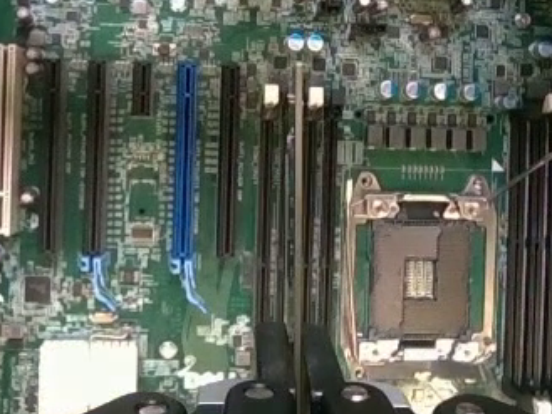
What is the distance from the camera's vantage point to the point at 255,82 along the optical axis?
31.4 centimetres

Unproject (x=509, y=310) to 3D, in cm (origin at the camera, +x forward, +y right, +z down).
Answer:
(33.7, 11.5, 5.1)

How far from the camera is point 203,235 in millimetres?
317

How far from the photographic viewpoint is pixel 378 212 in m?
0.323

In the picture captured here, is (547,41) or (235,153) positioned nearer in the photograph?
(235,153)

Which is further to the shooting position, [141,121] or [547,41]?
[547,41]

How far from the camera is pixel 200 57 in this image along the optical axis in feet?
1.014

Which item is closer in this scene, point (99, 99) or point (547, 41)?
point (99, 99)

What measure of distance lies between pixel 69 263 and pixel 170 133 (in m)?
0.078

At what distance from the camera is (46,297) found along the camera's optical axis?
0.309 m

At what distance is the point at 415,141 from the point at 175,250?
12.5cm

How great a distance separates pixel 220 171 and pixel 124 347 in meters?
0.093

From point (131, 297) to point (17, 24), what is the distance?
0.457 feet

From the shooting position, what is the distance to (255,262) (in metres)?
0.319

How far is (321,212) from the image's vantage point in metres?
0.321

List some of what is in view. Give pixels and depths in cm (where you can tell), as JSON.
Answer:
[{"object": "ram", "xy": [297, 203]}, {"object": "socket", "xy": [420, 275], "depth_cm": 33.0}]

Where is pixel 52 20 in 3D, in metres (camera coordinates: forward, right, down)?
(0.298, -0.105, -0.087)

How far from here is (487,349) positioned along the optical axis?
0.338 meters
